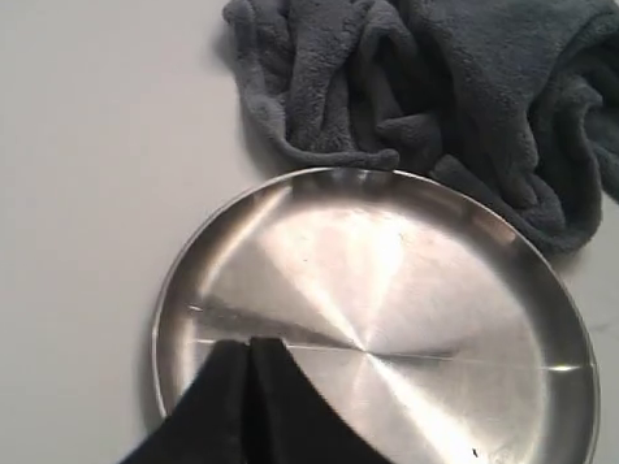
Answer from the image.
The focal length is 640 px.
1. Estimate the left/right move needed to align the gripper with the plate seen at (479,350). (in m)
Right by 0.142 metres.
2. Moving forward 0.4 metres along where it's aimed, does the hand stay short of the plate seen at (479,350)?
No.
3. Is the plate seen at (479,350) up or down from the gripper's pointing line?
Down.
